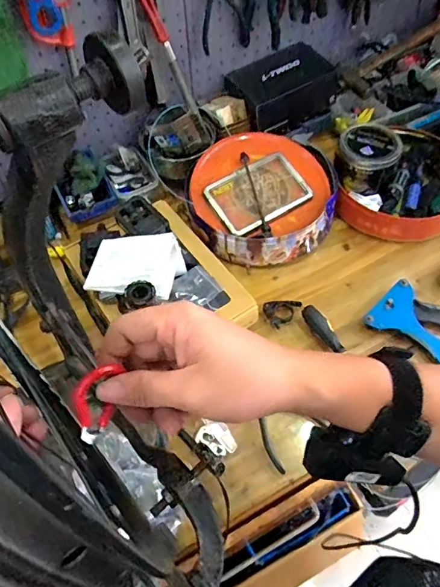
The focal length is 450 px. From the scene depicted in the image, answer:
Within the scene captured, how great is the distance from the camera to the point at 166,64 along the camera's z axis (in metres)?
0.870

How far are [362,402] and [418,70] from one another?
107.7 centimetres

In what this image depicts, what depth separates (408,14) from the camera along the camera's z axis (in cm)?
105.5

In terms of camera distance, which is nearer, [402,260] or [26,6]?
[26,6]

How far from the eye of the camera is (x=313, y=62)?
3.198 feet

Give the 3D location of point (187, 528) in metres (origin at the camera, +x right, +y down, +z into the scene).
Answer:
(-0.022, 0.162, 0.310)

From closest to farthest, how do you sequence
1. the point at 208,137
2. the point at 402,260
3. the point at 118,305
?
the point at 118,305, the point at 402,260, the point at 208,137

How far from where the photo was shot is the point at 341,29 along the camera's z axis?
100.8cm

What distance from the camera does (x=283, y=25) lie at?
0.921m

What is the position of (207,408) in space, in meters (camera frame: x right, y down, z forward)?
(-0.008, 0.069, 0.269)

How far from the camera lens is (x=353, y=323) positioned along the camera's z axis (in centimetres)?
82.2

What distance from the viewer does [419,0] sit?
1040 millimetres

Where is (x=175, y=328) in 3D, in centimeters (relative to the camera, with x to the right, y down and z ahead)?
(-2.8, 2.2, 27.8)

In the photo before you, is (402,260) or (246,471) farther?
(402,260)

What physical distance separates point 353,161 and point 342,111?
184mm

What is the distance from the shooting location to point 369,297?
86.0 centimetres

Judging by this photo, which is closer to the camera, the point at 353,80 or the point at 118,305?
the point at 118,305

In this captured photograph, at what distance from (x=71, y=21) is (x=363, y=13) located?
0.649 meters

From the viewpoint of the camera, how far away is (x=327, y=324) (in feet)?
2.508

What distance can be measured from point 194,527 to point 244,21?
933mm

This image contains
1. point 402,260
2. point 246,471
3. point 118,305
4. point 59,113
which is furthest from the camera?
point 402,260

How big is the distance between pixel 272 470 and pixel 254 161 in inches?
22.67

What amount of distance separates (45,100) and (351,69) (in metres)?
0.954
